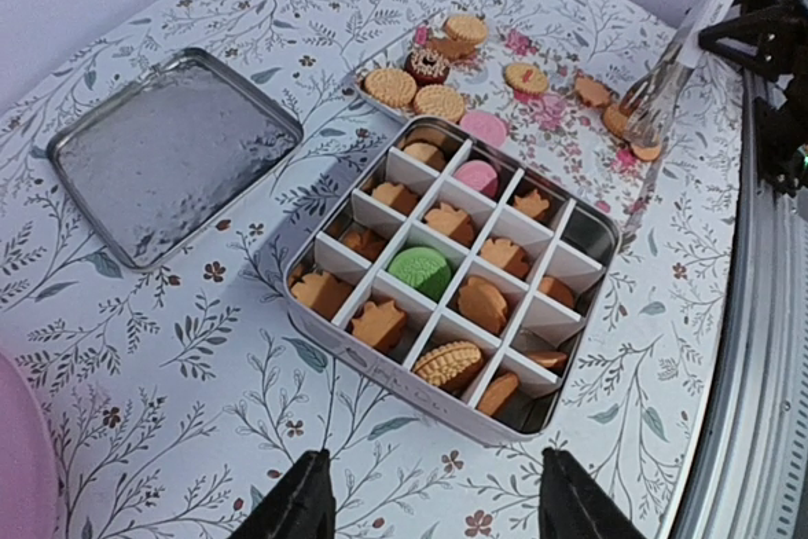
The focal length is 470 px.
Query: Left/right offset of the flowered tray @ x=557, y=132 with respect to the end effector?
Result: Right by 118 mm.
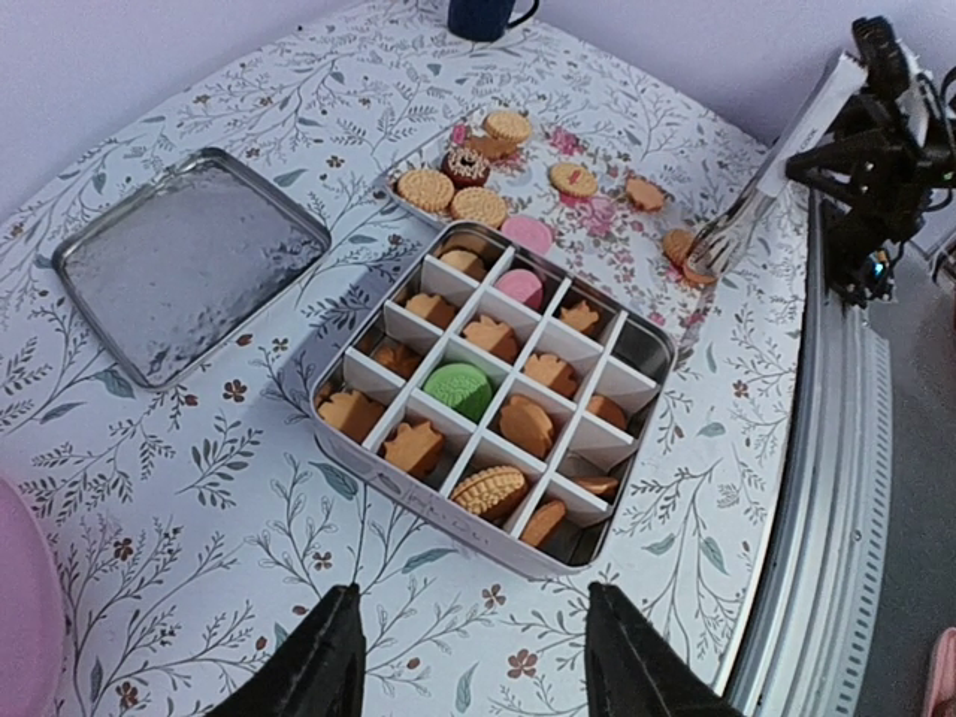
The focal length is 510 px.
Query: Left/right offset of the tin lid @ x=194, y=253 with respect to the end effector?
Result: Left by 218 mm.
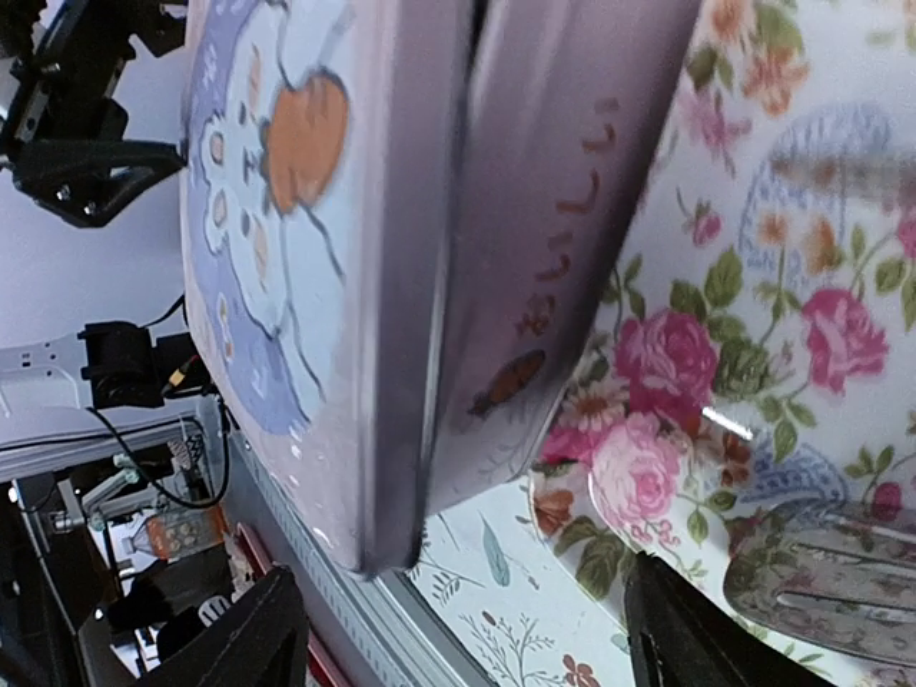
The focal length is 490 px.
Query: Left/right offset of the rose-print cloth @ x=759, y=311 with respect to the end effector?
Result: Right by 58 mm.
